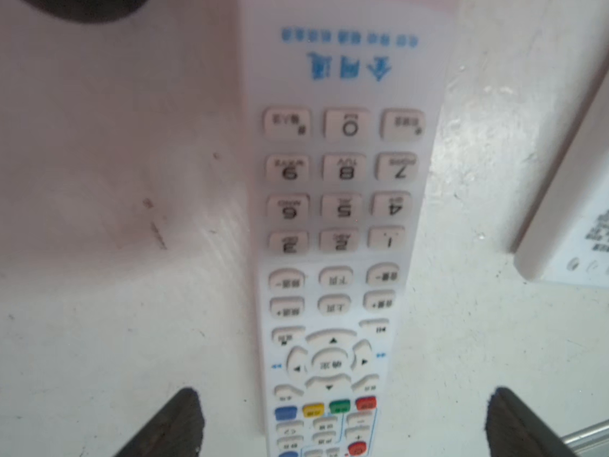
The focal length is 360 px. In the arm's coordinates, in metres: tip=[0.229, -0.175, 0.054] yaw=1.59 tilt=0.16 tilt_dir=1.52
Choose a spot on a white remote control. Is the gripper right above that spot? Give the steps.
White remote control: at (345, 31)
Where the gripper would land: (325, 330)
Error right in the image ≈ 0.006 m
Error up in the image ≈ 0.084 m
Image right, in the arm's axes = (cos(yaw), sin(yaw)) = (cos(1.59), sin(1.59)) = (-0.019, 1.000)
Image up, in the arm's axes = (-sin(yaw), cos(yaw)) = (-1.000, -0.019)
Move = error right × image right + error up × image up = 0.006 × (-0.019, 1.000) + 0.084 × (-1.000, -0.019) = (-0.084, 0.004) m
Goal = tip + move = (0.229, -0.175) + (-0.084, 0.004) = (0.145, -0.171) m
Length of the move = √((-0.084)² + 0.004²) = 0.084 m
Lined up (within 0.02 m)? 0.084 ≥ 0.02, so no
